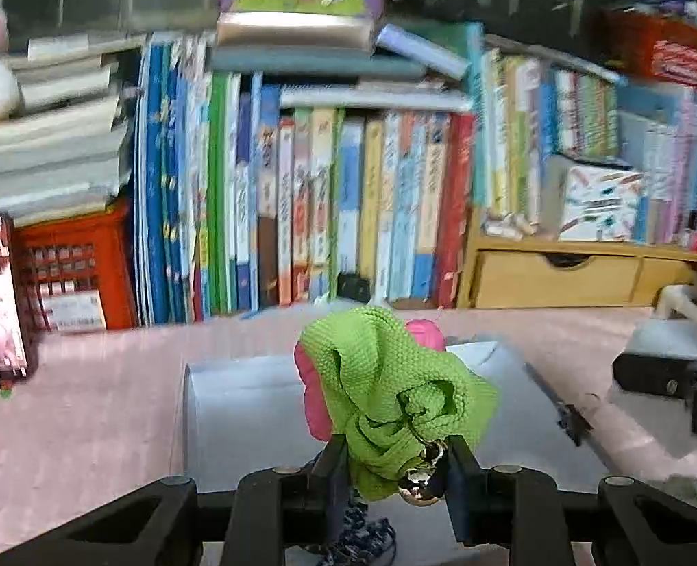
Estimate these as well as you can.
I'd like the distance from the camera to the surface at 414,413.
The surface at 414,413 sits about 13.8cm away.
Range to the surface at 644,153?
Estimated at 56.0cm.
does the surface at 377,42 exceed 30cm in distance from the camera
True or false?
True.
Can you tell how far the surface at 554,52 is from the camera?
Looks like 53.0cm.
I'd like the distance from the camera to the surface at 484,20.
That's 52.1cm.
Let me know the depth of the surface at 572,247.
Maybe 57.7cm.
